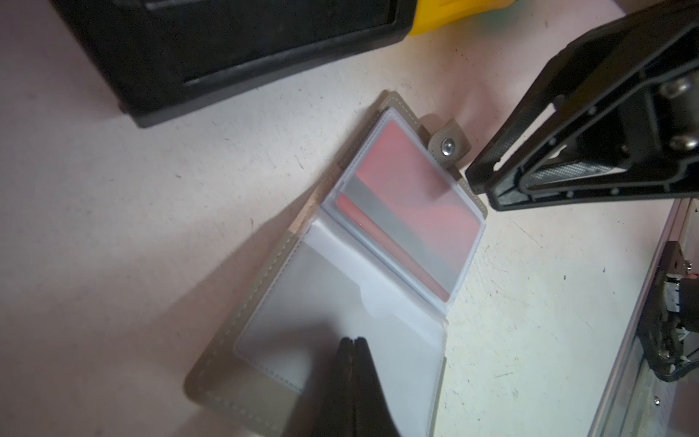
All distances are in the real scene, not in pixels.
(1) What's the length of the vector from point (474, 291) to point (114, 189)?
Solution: Around 191 millimetres, point to point.
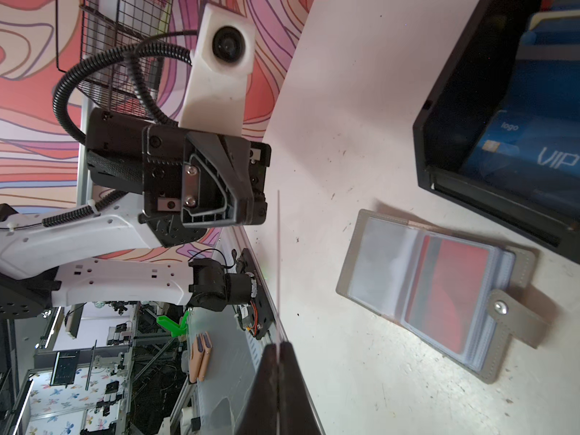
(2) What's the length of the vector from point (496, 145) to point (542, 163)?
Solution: Around 35 millimetres, point to point.
